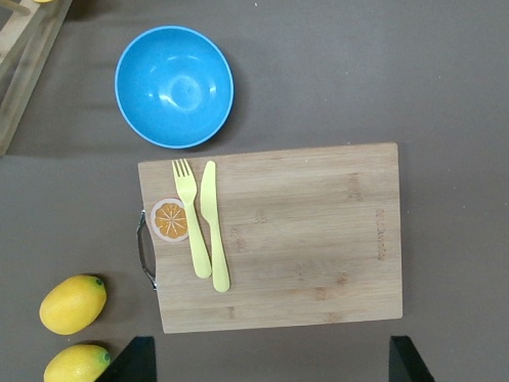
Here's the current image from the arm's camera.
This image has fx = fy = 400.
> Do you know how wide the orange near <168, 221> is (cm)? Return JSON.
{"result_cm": 4.8}
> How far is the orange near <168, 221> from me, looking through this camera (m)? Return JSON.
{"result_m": 0.512}
